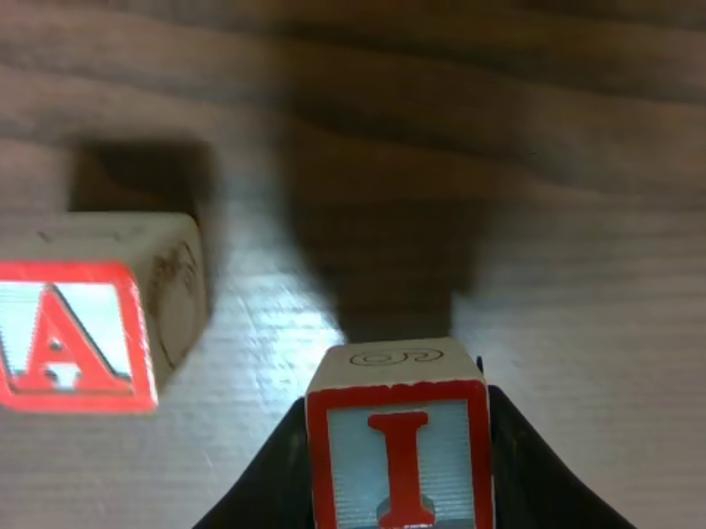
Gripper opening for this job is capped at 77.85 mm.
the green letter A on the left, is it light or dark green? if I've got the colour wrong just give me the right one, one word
Red

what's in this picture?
Two wooden letter blocks with red-framed faces, an A at the left and an I between black gripper fingers, over a wood-grain surface.

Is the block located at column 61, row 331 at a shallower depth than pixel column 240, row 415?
yes

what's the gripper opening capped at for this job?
The gripper opening is capped at 77.85 mm.

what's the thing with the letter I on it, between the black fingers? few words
a wooden alphabet block

